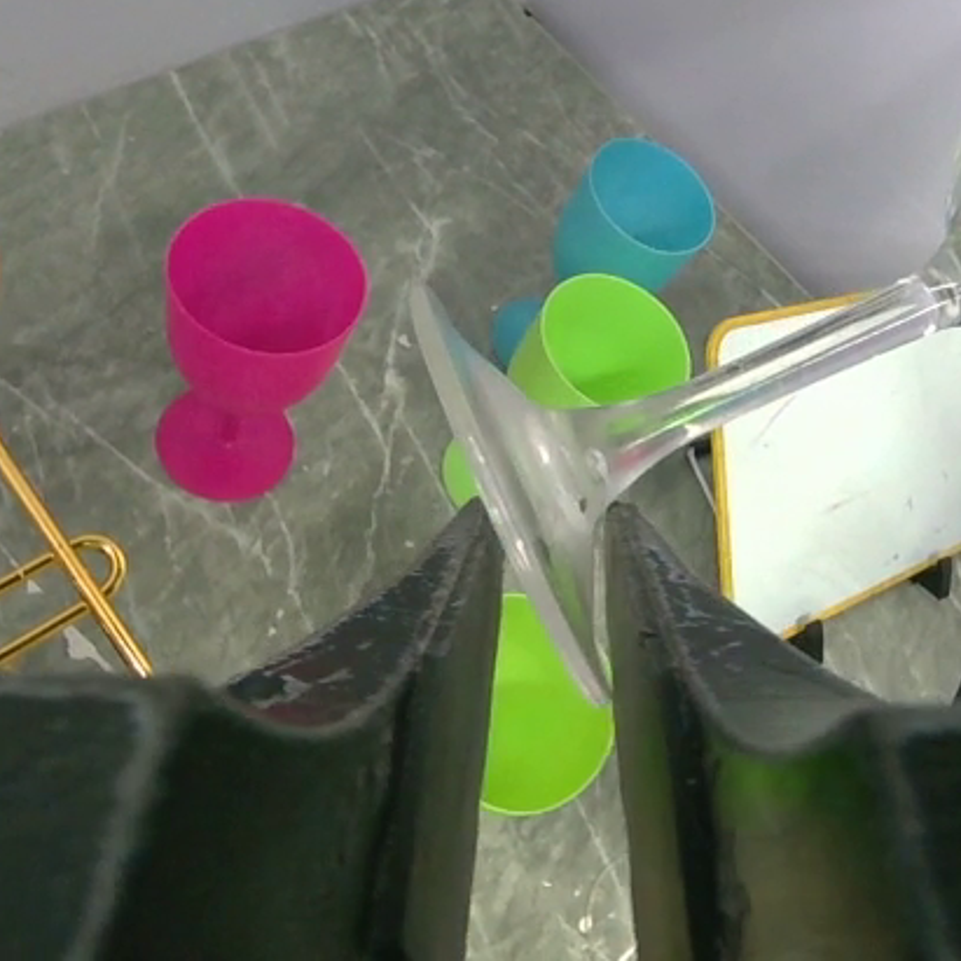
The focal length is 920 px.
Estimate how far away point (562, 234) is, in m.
0.540
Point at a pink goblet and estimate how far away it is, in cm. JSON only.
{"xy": [265, 277], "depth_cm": 44.1}
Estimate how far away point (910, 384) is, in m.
0.642
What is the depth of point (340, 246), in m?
0.421
